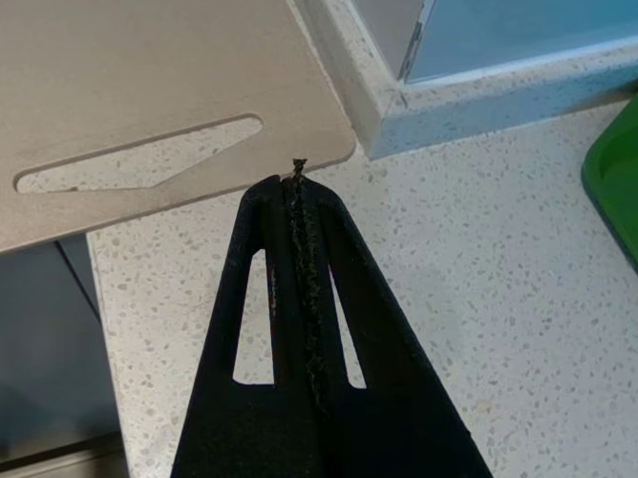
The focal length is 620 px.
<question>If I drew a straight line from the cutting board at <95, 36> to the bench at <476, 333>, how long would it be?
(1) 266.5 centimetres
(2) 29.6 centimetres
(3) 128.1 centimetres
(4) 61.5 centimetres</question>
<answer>2</answer>
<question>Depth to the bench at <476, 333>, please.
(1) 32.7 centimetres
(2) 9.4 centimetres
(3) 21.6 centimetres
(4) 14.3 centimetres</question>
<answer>1</answer>
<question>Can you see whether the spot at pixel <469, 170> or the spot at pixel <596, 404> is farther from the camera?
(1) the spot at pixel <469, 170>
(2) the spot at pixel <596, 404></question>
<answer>1</answer>
